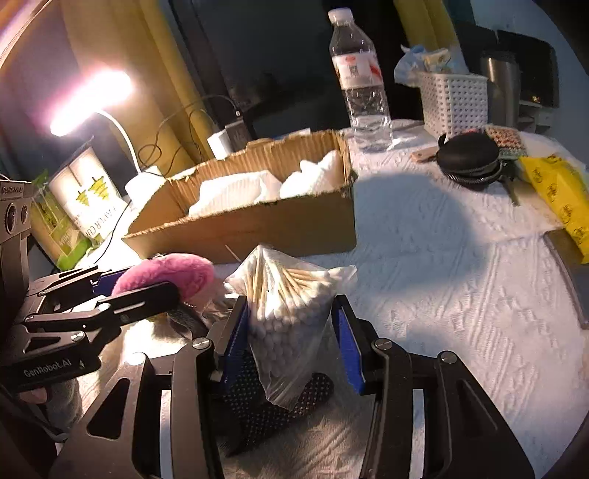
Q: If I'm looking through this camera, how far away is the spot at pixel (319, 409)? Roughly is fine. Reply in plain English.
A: The spot at pixel (319, 409) appears at a camera distance of 4 in.
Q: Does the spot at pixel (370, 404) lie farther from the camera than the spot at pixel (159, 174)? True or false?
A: False.
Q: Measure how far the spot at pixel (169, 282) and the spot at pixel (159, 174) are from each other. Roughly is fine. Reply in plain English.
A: Straight-line distance, the spot at pixel (169, 282) to the spot at pixel (159, 174): 16 in.
